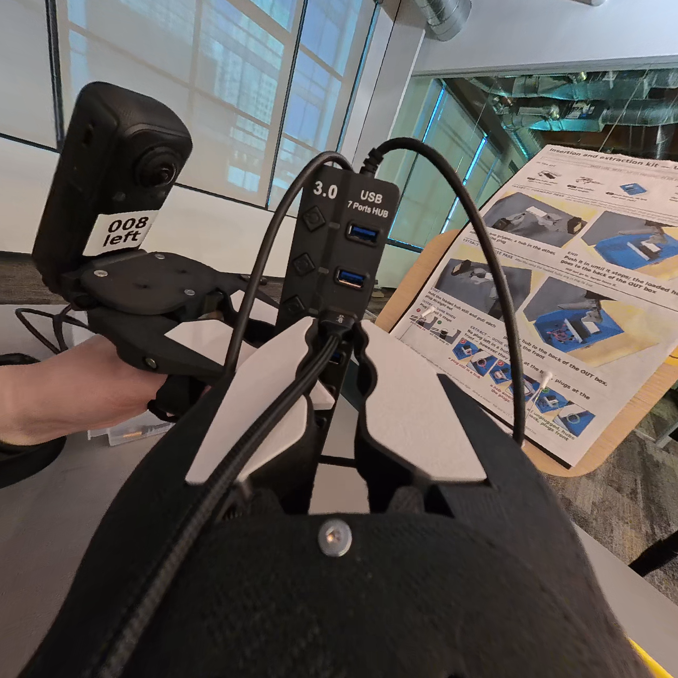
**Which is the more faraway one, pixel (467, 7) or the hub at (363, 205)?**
pixel (467, 7)

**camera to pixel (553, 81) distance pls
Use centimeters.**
268

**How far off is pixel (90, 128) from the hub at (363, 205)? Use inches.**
5

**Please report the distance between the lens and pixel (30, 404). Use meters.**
0.17

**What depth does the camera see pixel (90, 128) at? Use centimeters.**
11

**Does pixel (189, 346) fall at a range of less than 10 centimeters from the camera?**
No

